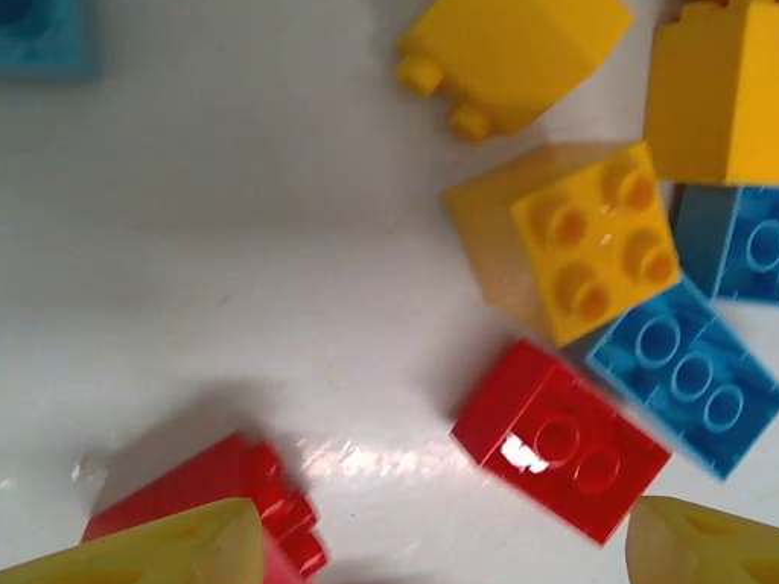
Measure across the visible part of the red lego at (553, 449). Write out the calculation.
True size ≈ 3.0 cm
Opposite edges: (523, 490), (597, 393)
Apparent size = √((597 − 523)² + (490 − 393)²) = 122 px
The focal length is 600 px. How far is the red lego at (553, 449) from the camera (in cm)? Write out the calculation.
Depth = focal length × true size / apparent size = 600 × 3.0 / 122 = 14.8 cm
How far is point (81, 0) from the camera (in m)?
0.11
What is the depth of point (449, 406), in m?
0.16
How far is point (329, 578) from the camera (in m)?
0.16
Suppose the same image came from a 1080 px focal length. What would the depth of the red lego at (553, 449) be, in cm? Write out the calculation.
Depth = focal length × true size / apparent size = 1080 × 3.0 / 122 = 26.6 cm
